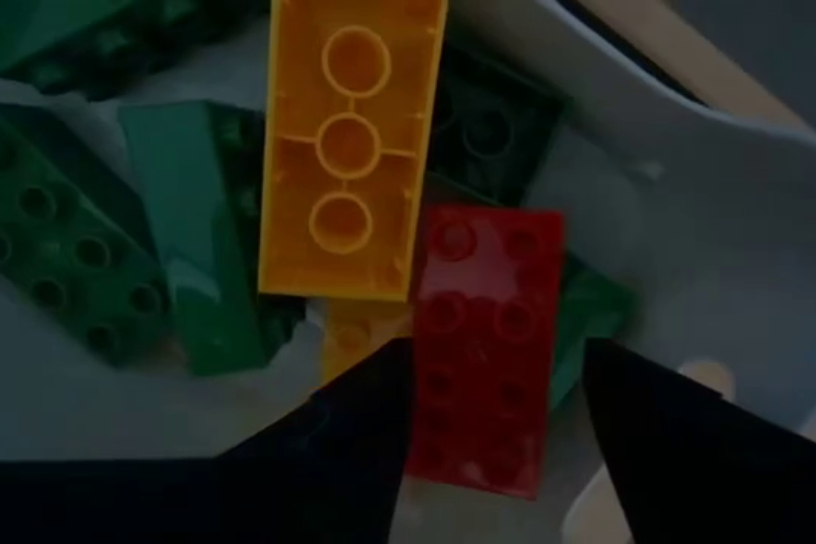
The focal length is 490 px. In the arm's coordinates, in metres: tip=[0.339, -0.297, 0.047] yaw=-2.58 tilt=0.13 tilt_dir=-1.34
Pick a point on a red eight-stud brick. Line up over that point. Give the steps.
Red eight-stud brick: pixel (482, 274)
Going straight down, the gripper lands at: (506, 358)
Error right in the image: about -0.006 m
Error up in the image: about 0.018 m
Image right, in the arm's axes = (cos(yaw), sin(yaw)) = (cos(-2.58), sin(-2.58)) = (-0.846, -0.533)
Image up, in the arm's axes = (-sin(yaw), cos(yaw)) = (0.533, -0.846)
Move = error right * image right + error up * image up = -0.006 * (-0.846, -0.533) + 0.018 * (0.533, -0.846) = (0.015, -0.012) m
New position = tip + move = (0.339, -0.297) + (0.015, -0.012) = (0.354, -0.309) m
Distance to move = sqrt(0.015^2 + (-0.012)^2) = 0.019 m
Already lined up (within 0.02 m)? 0.019 < 0.02, so yes
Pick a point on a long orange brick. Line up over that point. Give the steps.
Long orange brick: pixel (346, 138)
Going straight down, the gripper lands at: (506, 358)
Error right in the image: about -0.034 m
Error up in the image: about 0.047 m
Image right, in the arm's axes = (cos(yaw), sin(yaw)) = (cos(-2.58), sin(-2.58)) = (-0.846, -0.533)
Image up, in the arm's axes = (-sin(yaw), cos(yaw)) = (0.533, -0.846)
Move = error right * image right + error up * image up = -0.034 * (-0.846, -0.533) + 0.047 * (0.533, -0.846) = (0.054, -0.022) m
New position = tip + move = (0.339, -0.297) + (0.054, -0.022) = (0.393, -0.319) m
Distance to move = sqrt(0.054^2 + (-0.022)^2) = 0.058 m
Already lined up (within 0.02 m)? 0.058 >= 0.02, so no
